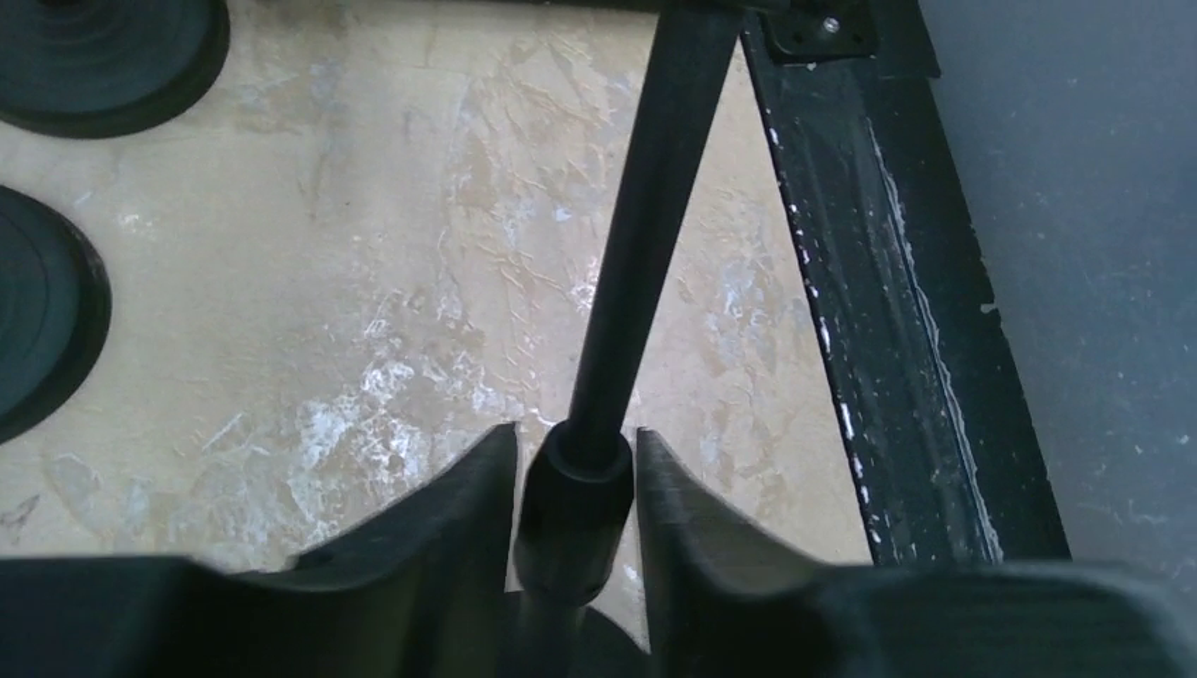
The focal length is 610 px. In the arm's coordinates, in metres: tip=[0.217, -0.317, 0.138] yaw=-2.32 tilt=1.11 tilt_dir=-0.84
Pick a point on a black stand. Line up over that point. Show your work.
Black stand: at (579, 490)
Where the gripper would land: (575, 443)
Offset right in the image ~ -0.003 m
Offset up in the image ~ -0.013 m
Image right, in the arm's axes = (cos(yaw), sin(yaw)) = (cos(-2.32), sin(-2.32)) = (-0.681, -0.732)
Image up, in the arm's axes = (-sin(yaw), cos(yaw)) = (0.732, -0.681)
Move = offset right * image right + offset up * image up = -0.003 * (-0.681, -0.732) + (-0.013) * (0.732, -0.681) = (-0.007, 0.011) m
Target = tip + move = (0.217, -0.317) + (-0.007, 0.011) = (0.210, -0.306) m
Distance to move = sqrt((-0.007)**2 + 0.011**2) = 0.013 m
Lined up to begin with (within 0.02 m)? 0.013 < 0.02, so yes
